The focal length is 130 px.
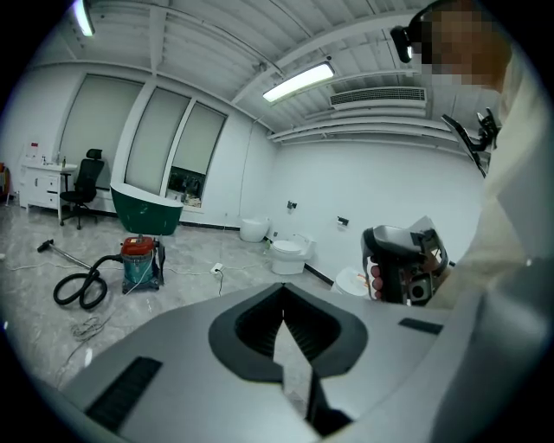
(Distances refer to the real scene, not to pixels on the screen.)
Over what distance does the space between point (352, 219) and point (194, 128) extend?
3449 millimetres

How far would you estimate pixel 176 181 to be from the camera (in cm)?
223.8

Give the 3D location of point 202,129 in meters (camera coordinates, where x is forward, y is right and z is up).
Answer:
(2.202, -1.596, 1.927)

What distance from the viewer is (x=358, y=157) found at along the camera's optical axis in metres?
1.863

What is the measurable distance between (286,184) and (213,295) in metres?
2.549

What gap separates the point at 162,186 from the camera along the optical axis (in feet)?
6.484

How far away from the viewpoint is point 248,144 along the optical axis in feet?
9.156

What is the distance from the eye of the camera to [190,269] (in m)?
1.323

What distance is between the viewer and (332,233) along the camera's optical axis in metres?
2.076

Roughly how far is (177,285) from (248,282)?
791 millimetres

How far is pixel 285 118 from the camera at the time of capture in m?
2.505

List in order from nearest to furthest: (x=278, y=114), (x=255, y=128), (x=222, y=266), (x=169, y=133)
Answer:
1. (x=222, y=266)
2. (x=169, y=133)
3. (x=278, y=114)
4. (x=255, y=128)

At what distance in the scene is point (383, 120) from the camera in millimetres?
1196

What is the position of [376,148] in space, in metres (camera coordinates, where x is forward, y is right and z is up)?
(1.662, 1.566, 1.165)

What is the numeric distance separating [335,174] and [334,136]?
81.6cm

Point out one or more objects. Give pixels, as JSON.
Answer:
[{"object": "vacuum cleaner", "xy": [139, 260]}]

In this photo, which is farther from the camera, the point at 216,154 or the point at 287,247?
the point at 216,154

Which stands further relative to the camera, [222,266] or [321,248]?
[321,248]
